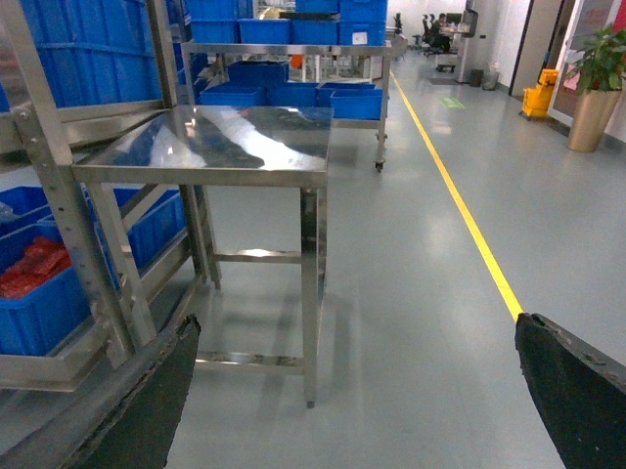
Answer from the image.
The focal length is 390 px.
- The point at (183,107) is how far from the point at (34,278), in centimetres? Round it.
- 69 centimetres
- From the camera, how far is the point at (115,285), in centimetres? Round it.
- 105 centimetres
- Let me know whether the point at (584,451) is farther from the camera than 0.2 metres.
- nope
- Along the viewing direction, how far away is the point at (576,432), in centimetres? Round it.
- 8 centimetres
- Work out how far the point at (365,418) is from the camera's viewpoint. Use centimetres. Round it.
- 119 centimetres
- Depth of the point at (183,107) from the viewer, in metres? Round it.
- 1.33 metres
